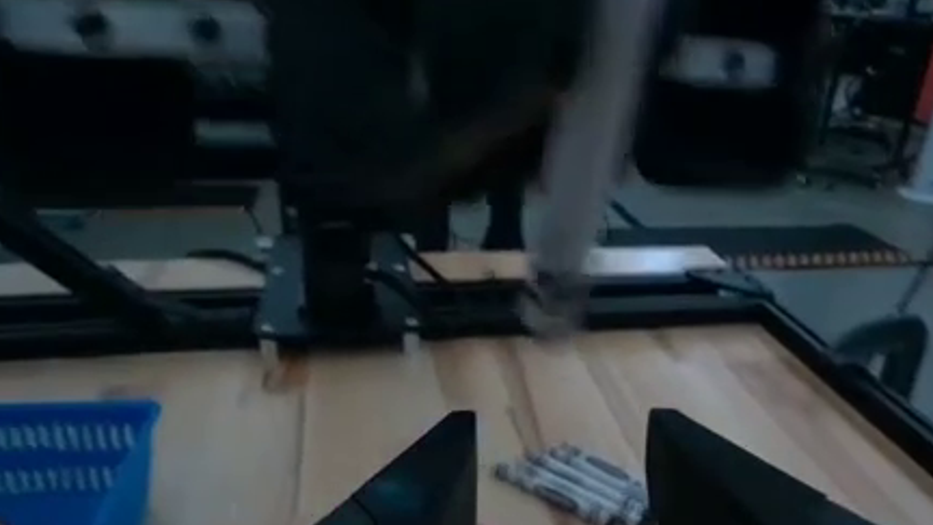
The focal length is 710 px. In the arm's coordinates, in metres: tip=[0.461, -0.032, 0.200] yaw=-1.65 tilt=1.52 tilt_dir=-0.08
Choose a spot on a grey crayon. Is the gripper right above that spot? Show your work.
Grey crayon: at (541, 487)
Where the gripper would land: (560, 439)
Error right in the image ≈ 0.029 m (measured parallel to the ground, though from here the point appears left of the landing spot)
Error up in the image ≈ 0.241 m (measured parallel to the ground, though from here the point appears below the landing spot)
Image right, in the arm's axes = (cos(yaw), sin(yaw)) = (cos(-1.65), sin(-1.65)) = (-0.079, -0.997)
Image up, in the arm's axes = (-sin(yaw), cos(yaw)) = (0.997, -0.079)
Move = error right · image right + error up · image up = 0.029 · (-0.079, -0.997) + 0.241 · (0.997, -0.079) = (0.238, -0.048) m
Goal = tip + move = (0.461, -0.032) + (0.238, -0.048) = (0.699, -0.080) m
Distance to move = √(0.238² + (-0.048)²) = 0.243 m
Lined up (within 0.02 m)? 0.243 ≥ 0.02, so no
